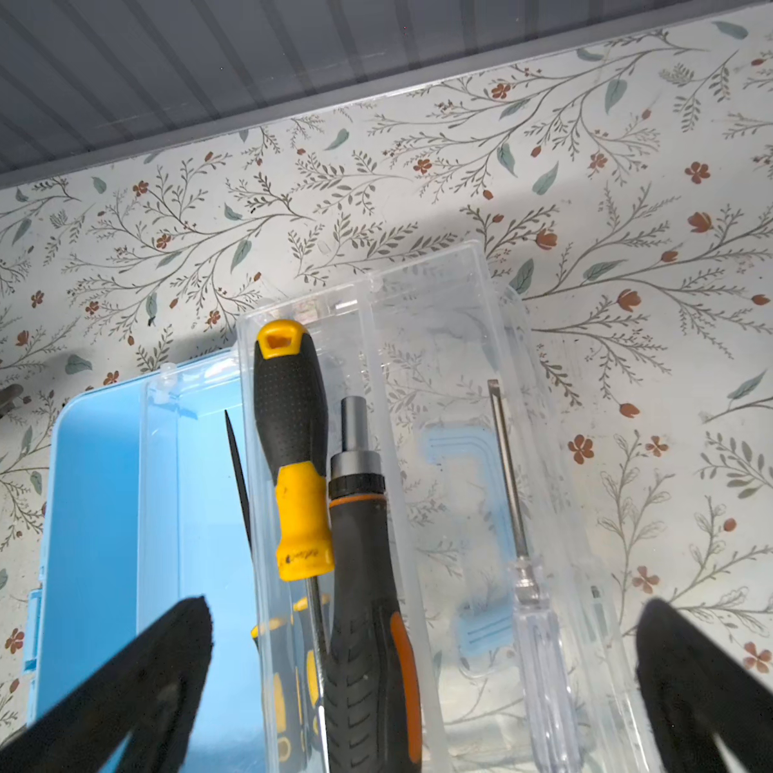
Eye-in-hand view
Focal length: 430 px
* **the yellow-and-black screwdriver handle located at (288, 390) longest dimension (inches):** 4
